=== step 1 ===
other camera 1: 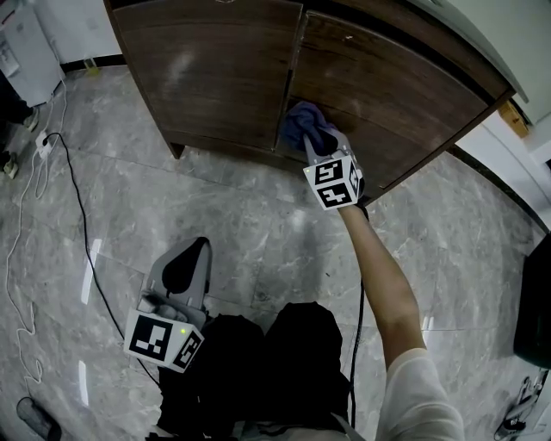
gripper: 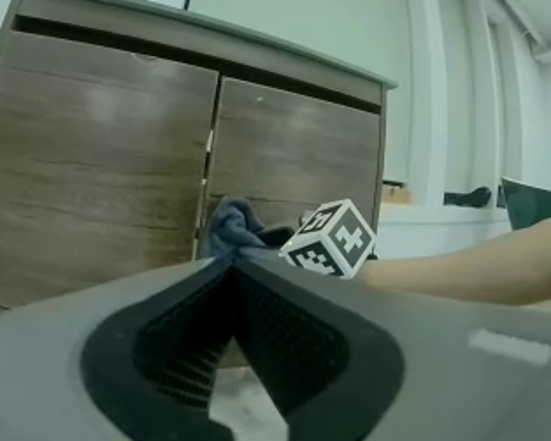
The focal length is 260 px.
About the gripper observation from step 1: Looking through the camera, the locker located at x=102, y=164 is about 333 millimetres away.
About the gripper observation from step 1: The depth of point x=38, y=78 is 250 millimetres.
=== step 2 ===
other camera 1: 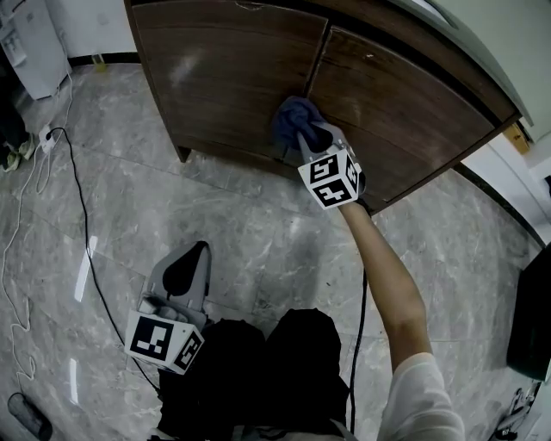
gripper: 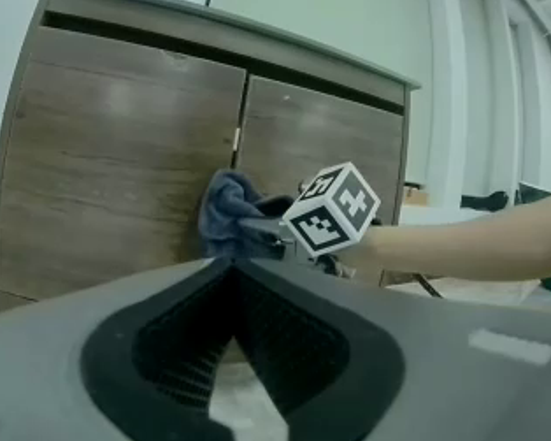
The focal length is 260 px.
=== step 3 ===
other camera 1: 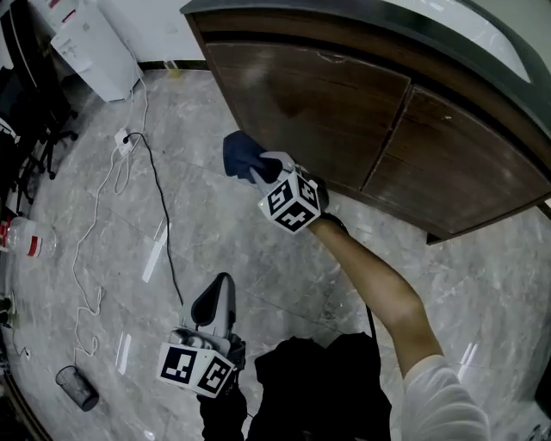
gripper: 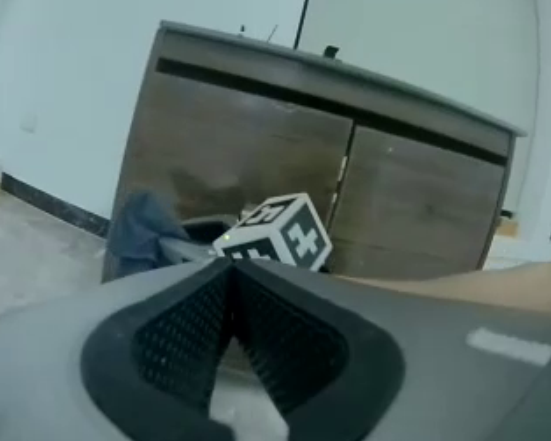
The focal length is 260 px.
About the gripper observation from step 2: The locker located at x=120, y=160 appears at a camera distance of 345 millimetres.
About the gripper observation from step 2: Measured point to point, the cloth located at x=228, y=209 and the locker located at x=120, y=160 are 183 millimetres apart.
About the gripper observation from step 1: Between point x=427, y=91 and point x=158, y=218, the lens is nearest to point x=158, y=218.
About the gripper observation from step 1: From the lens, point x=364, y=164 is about 547 millimetres away.
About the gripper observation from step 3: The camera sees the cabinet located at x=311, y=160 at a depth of 446 millimetres.
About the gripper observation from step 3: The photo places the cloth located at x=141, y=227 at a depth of 308 millimetres.
